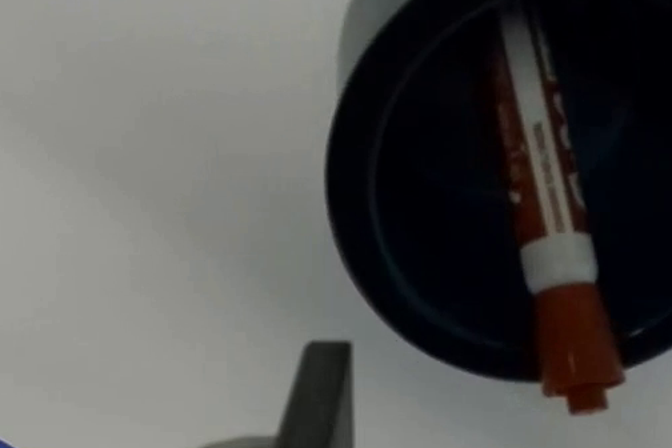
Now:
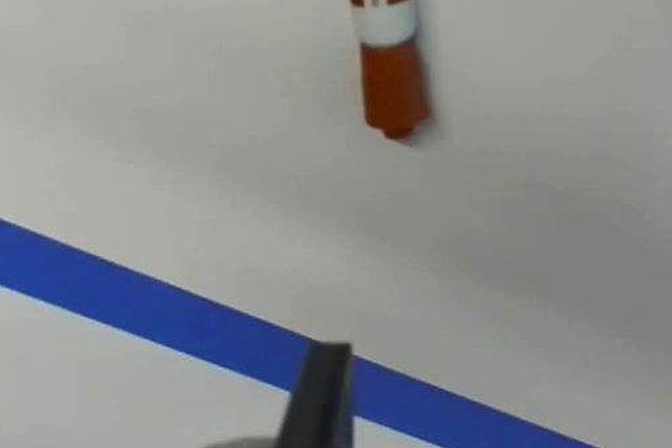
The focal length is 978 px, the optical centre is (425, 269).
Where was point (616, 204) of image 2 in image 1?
[260, 349]
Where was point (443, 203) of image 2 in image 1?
[98, 314]
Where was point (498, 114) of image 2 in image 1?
[161, 248]
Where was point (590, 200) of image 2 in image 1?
[237, 340]
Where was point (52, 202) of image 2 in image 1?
out of view
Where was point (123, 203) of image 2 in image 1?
out of view
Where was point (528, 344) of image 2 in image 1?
out of view
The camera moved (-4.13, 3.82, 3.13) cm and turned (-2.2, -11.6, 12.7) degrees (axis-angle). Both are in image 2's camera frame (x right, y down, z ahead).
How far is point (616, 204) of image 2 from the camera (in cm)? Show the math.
Match in image 1: (260, 349)
Lens distortion: small
Without the rotation = (260, 349) rotated by (2.2, 11.6, -12.7) degrees = (475, 323)
Shift in x = 475 - 616 = -141 px
Pixels from centre = 475 - 425 = 50 px
Depth = (focal length * move right - pixels from centre * move ahead) / shift = (978 * (-4.13) - 50 * 3.13) / (-141) = (-4039.14 - 156.5) / (-141) = -4195.64 / (-141) = 29.8 cm
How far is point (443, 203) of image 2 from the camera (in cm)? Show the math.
Match in image 1: (98, 314)
Lens distortion: small
Without the rotation = (98, 314) rotated by (2.2, 11.6, -12.7) degrees = (319, 322)
Shift in x = 319 - 443 = -124 px
Pixels from centre = 319 - 425 = -106 px
Depth = (focal length * move right - pixels from centre * move ahead) / shift = (978 * (-4.13) - (-106) * 3.13) / (-124) = (-4039.14 - (-331.78)) / (-124) = -3707.36 / (-124) = 29.9 cm
